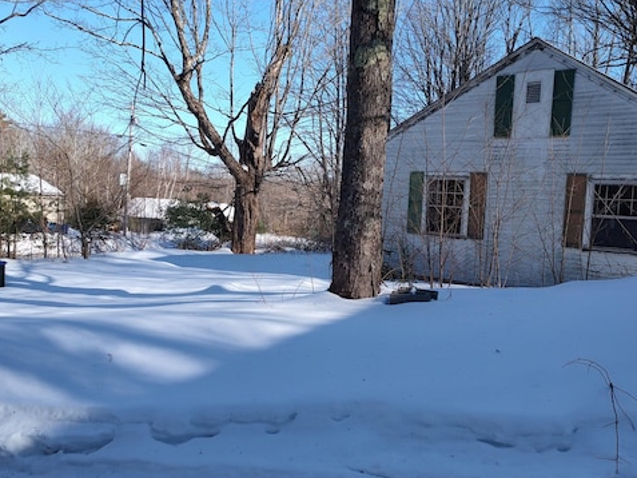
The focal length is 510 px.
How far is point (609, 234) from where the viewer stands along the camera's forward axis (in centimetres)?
1049

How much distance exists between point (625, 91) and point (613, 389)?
9.19m

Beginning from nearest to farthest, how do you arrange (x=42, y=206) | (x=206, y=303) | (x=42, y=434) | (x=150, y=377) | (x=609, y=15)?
1. (x=42, y=434)
2. (x=150, y=377)
3. (x=206, y=303)
4. (x=42, y=206)
5. (x=609, y=15)

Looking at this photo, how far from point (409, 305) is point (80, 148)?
821 inches

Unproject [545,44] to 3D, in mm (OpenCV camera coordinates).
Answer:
(4728, -4050, 10711)

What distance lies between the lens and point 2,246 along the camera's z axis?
13471mm

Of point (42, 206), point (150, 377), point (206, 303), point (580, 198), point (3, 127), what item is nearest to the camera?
point (150, 377)

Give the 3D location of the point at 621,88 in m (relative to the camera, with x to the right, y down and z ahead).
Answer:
(5.84, -2.90, 9.92)

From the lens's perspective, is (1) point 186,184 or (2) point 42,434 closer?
(2) point 42,434

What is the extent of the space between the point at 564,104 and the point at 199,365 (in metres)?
10.3

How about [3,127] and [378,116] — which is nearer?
[378,116]

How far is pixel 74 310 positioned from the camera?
13.8ft

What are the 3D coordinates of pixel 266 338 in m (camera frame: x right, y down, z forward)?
(-0.33, 0.62, 3.20)

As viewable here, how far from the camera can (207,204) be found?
841 inches

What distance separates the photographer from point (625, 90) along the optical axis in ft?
32.3

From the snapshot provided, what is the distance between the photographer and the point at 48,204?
46.7 feet

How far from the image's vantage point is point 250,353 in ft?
9.86

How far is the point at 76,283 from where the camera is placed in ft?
22.1

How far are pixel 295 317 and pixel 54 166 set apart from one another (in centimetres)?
1460

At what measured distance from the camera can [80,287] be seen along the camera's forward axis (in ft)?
20.8

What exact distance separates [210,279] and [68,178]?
31.4ft

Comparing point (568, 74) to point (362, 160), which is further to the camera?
point (568, 74)

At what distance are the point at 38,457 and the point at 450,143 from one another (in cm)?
1109
